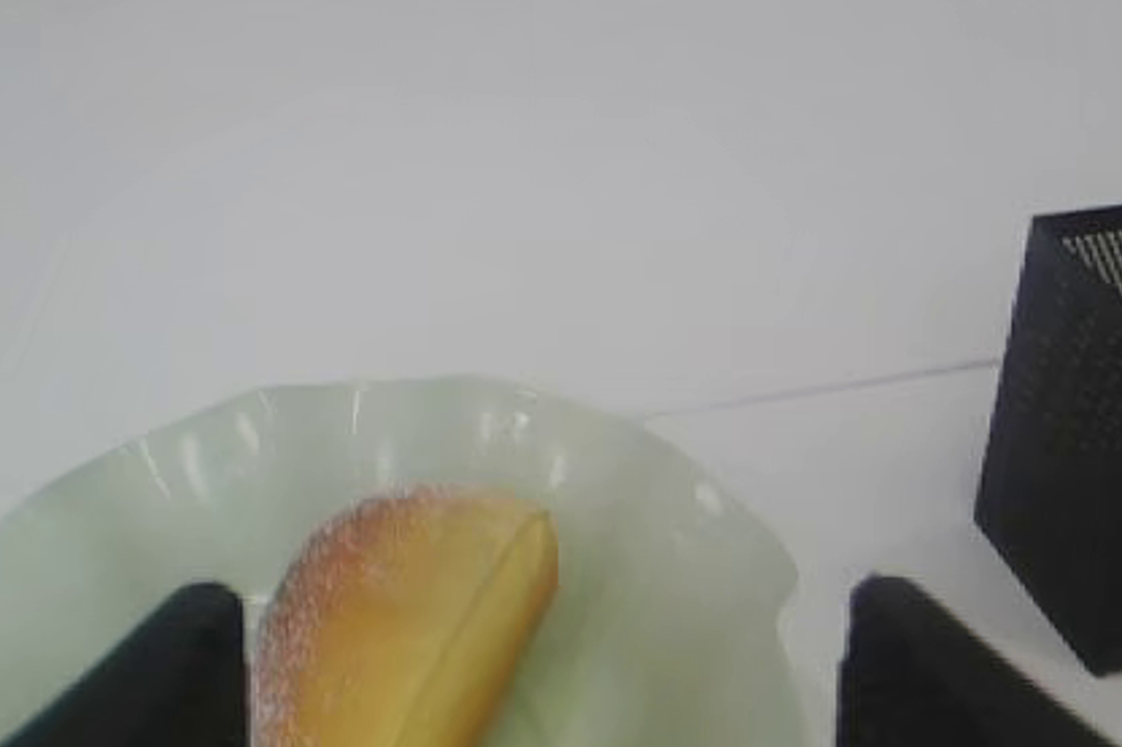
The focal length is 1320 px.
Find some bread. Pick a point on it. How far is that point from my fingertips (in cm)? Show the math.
Where the fingertips would meet: pixel (541, 675), depth ≈ 12.0 cm
Bread: pixel (403, 613), depth ≈ 31.4 cm
Ahead = object depth - fingertip depth = 31.4 - 12.0 = 19.4 cm
Right of the fingertips ≈ -2.9 cm
Down from the fingertips ≈ 3.6 cm
Straight-line distance = √(ahead² + right² + down²) = √(19.4² + (-2.9)² + 3.6²) = 19.9 cm
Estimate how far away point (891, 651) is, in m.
0.103
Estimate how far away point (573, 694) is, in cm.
35.9
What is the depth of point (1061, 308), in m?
0.351
